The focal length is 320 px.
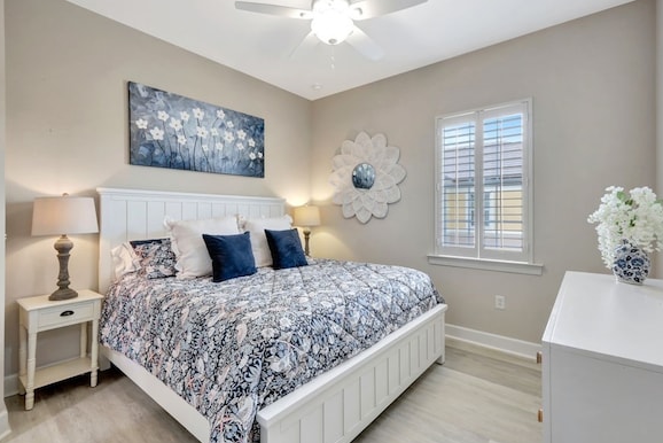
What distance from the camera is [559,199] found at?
8.60 feet

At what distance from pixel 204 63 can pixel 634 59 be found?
365 cm

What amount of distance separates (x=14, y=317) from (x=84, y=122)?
150 centimetres

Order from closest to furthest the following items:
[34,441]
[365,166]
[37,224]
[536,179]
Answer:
[34,441] < [37,224] < [536,179] < [365,166]

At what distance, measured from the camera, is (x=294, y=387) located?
4.51 feet

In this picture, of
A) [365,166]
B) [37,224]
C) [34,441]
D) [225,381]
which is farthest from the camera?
[365,166]

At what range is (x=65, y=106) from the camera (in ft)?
8.00

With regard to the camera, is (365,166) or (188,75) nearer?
(188,75)

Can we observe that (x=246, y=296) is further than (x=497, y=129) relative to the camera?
No

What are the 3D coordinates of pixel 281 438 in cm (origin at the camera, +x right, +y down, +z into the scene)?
(-20, 89, 128)

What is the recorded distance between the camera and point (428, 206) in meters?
3.34

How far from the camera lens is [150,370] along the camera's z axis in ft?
5.97

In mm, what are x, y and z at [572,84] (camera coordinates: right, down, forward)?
(1960, -1110, 2565)

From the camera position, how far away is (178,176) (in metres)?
3.08

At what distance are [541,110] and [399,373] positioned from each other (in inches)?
96.3

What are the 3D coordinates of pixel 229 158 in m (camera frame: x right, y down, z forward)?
(-1.10, -0.68, 3.47)

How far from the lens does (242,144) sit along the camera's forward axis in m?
3.59

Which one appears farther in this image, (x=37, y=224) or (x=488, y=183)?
(x=488, y=183)

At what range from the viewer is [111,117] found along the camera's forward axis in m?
2.66

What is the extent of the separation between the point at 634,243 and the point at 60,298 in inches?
133

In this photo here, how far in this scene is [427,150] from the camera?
11.0 feet

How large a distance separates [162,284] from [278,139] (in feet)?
7.93

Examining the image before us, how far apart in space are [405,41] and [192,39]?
6.33 ft
